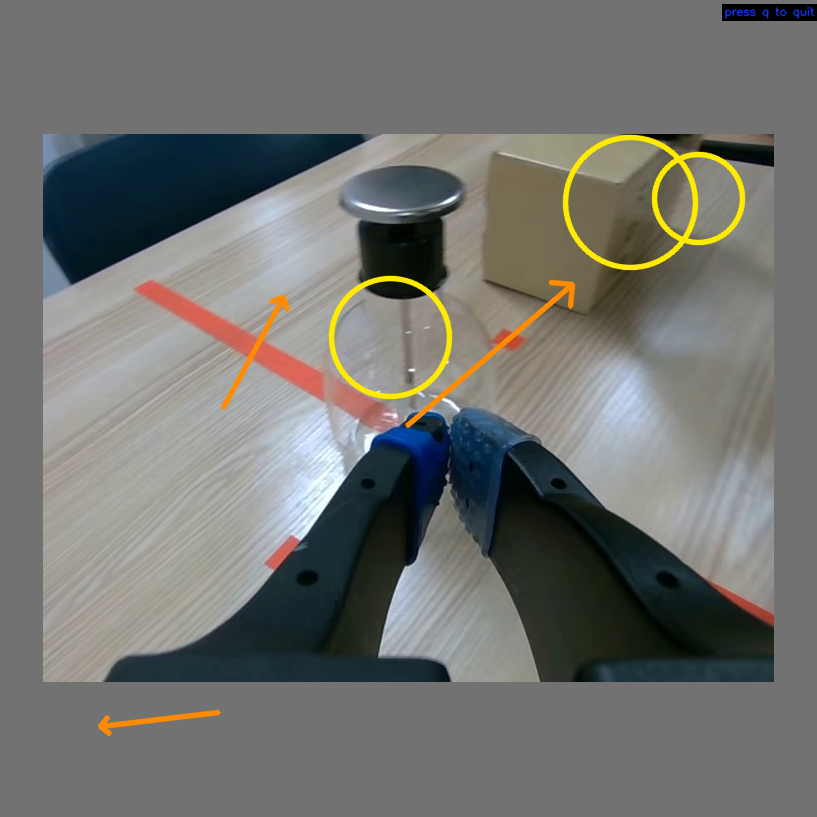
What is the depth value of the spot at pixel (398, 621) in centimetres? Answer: About 22.5 centimetres from the camera.
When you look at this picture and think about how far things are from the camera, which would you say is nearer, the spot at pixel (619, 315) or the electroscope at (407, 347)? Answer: That would be the electroscope at (407, 347).
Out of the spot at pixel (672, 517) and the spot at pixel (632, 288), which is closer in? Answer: The spot at pixel (672, 517) is closer to the camera.
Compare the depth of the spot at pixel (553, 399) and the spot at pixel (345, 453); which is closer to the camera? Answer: The nearer one is the spot at pixel (345, 453).
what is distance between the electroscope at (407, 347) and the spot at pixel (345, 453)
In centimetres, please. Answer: Looks like 7.8 centimetres.
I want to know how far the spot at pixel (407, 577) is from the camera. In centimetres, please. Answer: The spot at pixel (407, 577) sits about 23.9 centimetres away.
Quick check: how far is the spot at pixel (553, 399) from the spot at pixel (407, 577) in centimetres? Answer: approx 15.1 centimetres
